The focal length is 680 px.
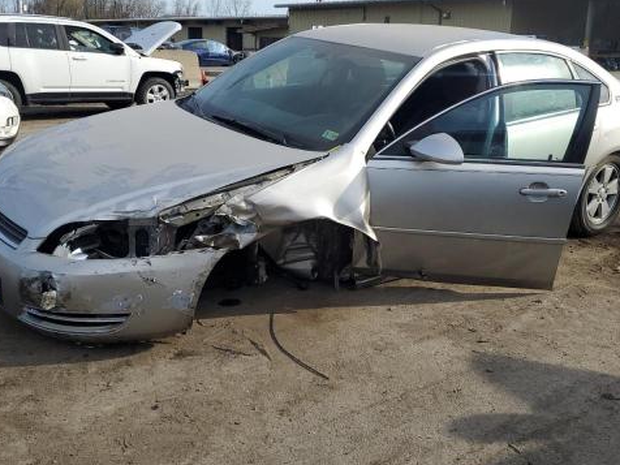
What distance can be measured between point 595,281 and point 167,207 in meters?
3.13

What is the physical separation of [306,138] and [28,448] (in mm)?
2129

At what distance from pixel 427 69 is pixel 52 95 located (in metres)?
8.63

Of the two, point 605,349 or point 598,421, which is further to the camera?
point 605,349

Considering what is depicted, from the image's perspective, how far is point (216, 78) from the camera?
513cm

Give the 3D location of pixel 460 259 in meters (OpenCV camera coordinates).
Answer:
(0.89, 0.16, 4.02)

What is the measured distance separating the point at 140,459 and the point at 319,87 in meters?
2.59

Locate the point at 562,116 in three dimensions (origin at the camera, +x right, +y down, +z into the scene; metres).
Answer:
(1.60, -0.74, 4.26)

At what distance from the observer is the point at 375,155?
3854 mm

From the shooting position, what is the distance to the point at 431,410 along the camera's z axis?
315 cm

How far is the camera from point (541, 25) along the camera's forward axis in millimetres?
42142

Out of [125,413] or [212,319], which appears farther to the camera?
[212,319]

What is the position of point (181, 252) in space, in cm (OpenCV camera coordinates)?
(-63, 9, 333)

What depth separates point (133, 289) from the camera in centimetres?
324

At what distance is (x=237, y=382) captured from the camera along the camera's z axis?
329cm

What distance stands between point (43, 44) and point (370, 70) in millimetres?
8363

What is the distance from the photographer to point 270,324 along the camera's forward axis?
3.87 meters

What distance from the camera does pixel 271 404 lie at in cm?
314

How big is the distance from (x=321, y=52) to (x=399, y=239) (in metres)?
1.61

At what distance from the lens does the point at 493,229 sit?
156 inches
